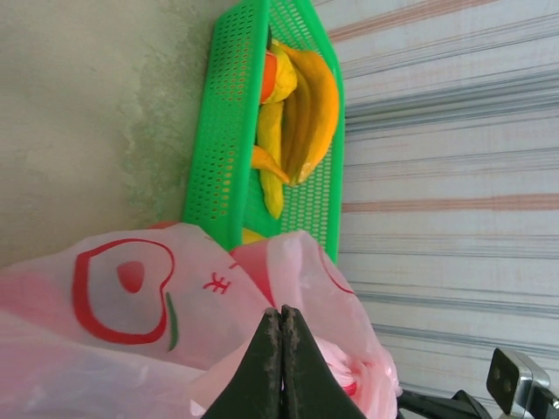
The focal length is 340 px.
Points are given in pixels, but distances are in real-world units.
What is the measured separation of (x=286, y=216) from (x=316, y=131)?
14.1 centimetres

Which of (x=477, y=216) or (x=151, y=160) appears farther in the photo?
(x=477, y=216)

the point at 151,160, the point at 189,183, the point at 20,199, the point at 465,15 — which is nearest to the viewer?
the point at 20,199

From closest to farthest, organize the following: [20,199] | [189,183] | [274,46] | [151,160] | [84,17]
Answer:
1. [20,199]
2. [84,17]
3. [151,160]
4. [189,183]
5. [274,46]

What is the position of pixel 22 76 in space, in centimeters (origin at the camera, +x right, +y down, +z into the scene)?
(-17.3, -9.0, 23.0)

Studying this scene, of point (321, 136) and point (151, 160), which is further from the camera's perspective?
point (321, 136)

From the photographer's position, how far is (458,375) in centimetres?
70.2

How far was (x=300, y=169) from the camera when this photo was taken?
0.46 m

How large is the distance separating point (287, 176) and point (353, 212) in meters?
0.46

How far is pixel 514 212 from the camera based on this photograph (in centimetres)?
73.3

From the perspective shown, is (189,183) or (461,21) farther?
(461,21)

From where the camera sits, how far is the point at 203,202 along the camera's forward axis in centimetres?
33.4

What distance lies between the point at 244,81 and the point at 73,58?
14.7 cm

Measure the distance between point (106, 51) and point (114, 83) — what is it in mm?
26

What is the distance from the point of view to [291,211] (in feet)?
1.74

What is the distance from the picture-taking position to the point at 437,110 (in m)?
0.85

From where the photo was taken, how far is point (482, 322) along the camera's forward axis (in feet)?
2.32

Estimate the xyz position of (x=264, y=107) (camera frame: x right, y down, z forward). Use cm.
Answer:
(-1.7, -14.1, 48.1)

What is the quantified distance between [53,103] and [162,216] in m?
0.14

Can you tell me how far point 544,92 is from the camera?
29.56 inches

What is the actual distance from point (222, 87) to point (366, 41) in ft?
1.52

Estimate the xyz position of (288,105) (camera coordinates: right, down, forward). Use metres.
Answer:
(0.020, -0.158, 0.527)

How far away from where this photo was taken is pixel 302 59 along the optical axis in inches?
18.53
